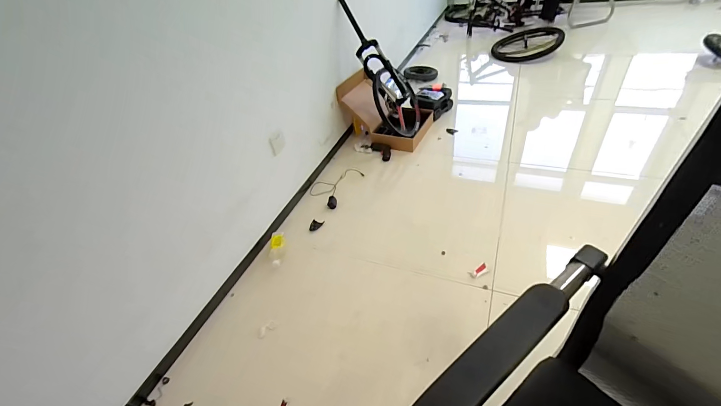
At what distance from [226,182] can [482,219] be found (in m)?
0.985

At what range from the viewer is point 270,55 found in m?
1.343

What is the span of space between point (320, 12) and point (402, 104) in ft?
2.092

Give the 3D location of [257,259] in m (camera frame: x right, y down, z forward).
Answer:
(-0.419, 0.229, 1.366)

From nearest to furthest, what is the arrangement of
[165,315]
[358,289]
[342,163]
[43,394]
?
1. [43,394]
2. [165,315]
3. [358,289]
4. [342,163]

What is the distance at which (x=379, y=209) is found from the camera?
1482mm

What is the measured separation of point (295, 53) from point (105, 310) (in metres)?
1.197

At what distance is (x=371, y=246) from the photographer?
1.328 meters

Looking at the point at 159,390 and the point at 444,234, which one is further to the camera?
the point at 444,234

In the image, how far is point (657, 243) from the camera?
1.258ft

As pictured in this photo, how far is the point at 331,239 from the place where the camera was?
140.8cm

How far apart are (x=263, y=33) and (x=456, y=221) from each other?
3.454 ft

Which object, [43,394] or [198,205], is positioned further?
[198,205]

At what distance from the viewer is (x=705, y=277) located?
0.413m

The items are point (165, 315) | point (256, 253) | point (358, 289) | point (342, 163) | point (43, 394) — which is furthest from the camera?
point (342, 163)

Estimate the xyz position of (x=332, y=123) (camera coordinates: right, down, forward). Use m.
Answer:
(-0.151, -0.429, 1.819)

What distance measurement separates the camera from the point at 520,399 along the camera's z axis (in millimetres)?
514

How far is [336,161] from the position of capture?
6.121ft

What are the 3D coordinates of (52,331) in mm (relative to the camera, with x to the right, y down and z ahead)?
(-601, 250, 656)

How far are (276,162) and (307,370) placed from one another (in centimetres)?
83.8

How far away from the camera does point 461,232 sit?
1.322 meters

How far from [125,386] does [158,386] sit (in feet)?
0.361

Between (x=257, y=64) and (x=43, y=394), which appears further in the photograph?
(x=257, y=64)
